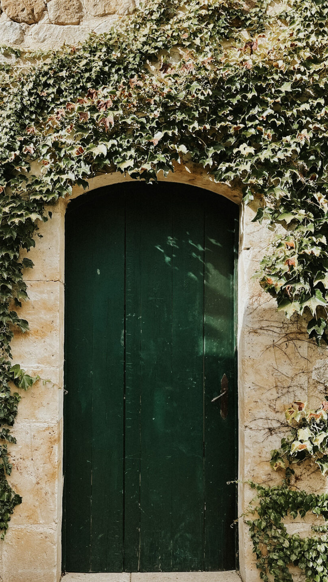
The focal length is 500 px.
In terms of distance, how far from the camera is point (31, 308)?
2948 mm

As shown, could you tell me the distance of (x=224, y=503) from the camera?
313cm

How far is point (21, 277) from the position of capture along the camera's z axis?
2.92 meters

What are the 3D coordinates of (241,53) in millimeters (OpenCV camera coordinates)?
(451, -1380, 3008)

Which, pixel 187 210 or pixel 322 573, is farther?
pixel 187 210

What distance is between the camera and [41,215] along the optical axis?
2923mm

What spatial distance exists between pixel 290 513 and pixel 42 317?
1.88 meters

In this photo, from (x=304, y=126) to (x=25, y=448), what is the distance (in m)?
2.51

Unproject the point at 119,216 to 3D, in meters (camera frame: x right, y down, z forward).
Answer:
(-0.30, -0.49, 3.29)

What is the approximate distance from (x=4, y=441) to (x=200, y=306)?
1478mm

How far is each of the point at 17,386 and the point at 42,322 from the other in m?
0.41

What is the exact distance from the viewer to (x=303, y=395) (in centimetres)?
298

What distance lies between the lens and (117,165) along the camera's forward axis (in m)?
2.93

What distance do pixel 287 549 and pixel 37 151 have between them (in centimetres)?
276

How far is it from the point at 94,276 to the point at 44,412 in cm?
92

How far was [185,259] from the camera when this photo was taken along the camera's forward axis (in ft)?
10.8

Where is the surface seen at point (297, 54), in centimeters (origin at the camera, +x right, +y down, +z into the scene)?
(77, -137, 302)

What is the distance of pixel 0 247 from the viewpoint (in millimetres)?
2893

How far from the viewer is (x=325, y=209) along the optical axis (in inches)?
114
